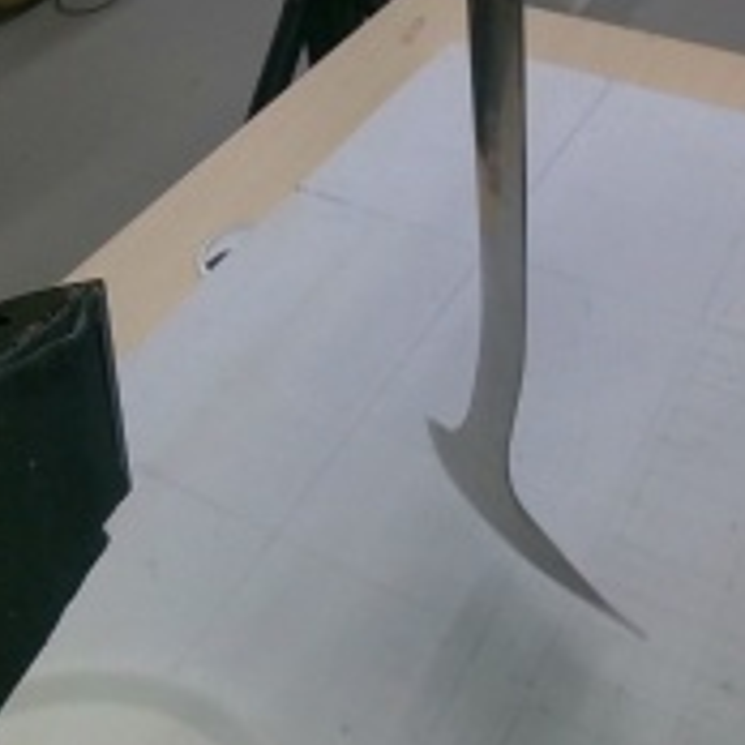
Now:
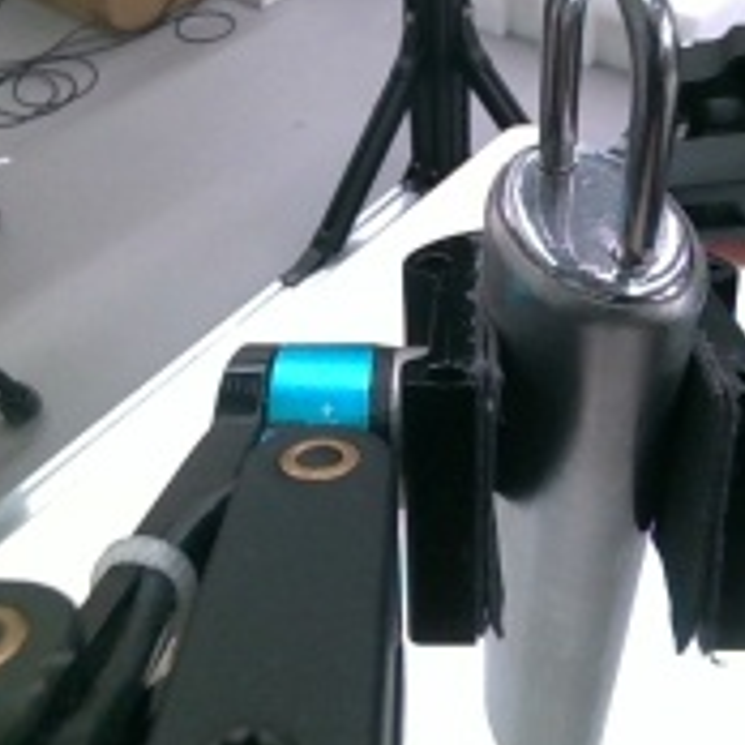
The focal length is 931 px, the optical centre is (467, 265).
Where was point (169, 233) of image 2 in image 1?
[75, 196]
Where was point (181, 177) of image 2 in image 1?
[81, 142]
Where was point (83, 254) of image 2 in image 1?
out of view
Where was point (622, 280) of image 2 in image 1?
out of view
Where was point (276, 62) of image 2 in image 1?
[164, 24]
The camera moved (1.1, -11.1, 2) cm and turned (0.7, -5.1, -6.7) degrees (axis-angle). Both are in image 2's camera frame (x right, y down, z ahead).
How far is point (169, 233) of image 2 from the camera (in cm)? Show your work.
In image 1: (75, 196)
Lens distortion: small
Corrected for the turn = (75, 196) rotated by (-0.7, 5.1, 6.7) degrees = (179, 170)
Disparity in y = 170 - 233 = -63 px
Pixels from centre = 170 - 265 = -95 px
Depth = (focal length × move down - pixels from centre × move ahead) / disparity = (931 × (-11.1) - (-95) × 2) / (-63) = (-10334.1 - (-190)) / (-63) = -10144.1 / (-63) = 161.0 cm
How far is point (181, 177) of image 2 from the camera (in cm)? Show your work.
In image 1: (81, 142)
Lens distortion: small
Corrected for the turn = (81, 142) rotated by (-0.7, 5.1, 6.7) degrees = (191, 119)
Disparity in y = 119 - 177 = -58 px
Pixels from centre = 119 - 265 = -146 px
Depth = (focal length × move down - pixels from centre × move ahead) / disparity = (931 × (-11.1) - (-146) × 2) / (-58) = (-10334.1 - (-292)) / (-58) = -10042.1 / (-58) = 173.1 cm
